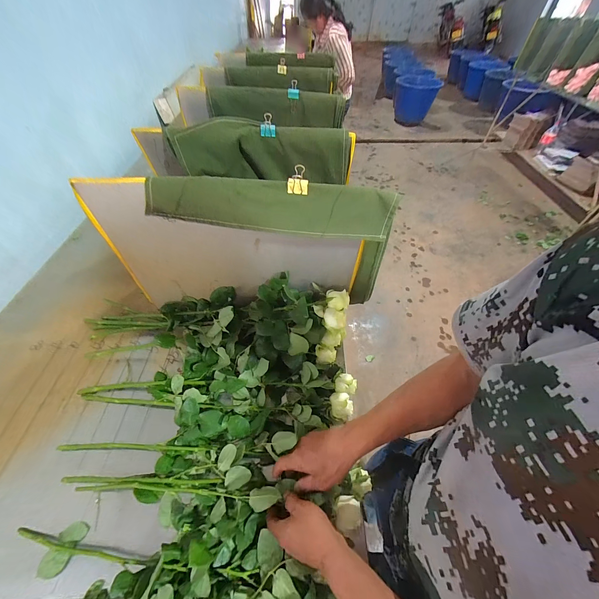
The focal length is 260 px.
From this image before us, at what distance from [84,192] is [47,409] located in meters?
0.485

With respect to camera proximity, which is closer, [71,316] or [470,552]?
[470,552]

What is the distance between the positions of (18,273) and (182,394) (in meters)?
0.815

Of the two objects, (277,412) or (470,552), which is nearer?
(470,552)

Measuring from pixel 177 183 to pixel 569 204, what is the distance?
2.766 meters

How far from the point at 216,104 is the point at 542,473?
3.346 feet

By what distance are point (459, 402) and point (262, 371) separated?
368 mm

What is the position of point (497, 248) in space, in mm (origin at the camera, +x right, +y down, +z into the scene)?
(1454, -377, 1910)

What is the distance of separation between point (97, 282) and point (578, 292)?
3.339 ft

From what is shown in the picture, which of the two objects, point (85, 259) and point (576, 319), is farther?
point (85, 259)

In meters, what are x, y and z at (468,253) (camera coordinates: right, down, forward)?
(1.246, -0.339, 1.912)

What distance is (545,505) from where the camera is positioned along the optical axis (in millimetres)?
185

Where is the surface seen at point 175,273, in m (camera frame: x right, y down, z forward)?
(-0.283, -0.060, 0.590)

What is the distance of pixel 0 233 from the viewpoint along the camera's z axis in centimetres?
86.8

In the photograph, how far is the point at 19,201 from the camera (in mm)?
953

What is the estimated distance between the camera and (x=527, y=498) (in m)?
0.197

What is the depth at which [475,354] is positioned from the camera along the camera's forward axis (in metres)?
0.348

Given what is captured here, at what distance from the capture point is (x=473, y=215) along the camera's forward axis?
2179mm

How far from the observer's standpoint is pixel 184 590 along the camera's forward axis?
38.1 cm

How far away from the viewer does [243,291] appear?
64.0 cm

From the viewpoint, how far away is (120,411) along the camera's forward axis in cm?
56.6

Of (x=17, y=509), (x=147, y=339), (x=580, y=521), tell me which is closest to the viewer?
(x=580, y=521)

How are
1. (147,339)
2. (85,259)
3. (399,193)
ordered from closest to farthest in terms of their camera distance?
(147,339) < (85,259) < (399,193)
